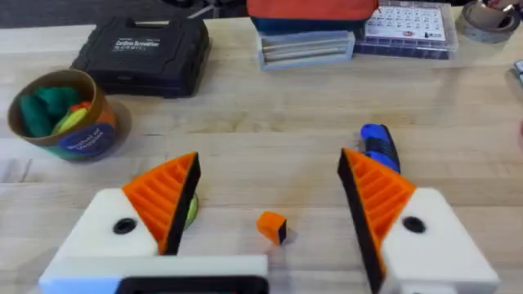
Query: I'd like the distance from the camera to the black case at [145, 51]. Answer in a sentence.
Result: The camera is 565 mm from the black case at [145, 51].
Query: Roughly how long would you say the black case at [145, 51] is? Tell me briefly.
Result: 241 mm, roughly.
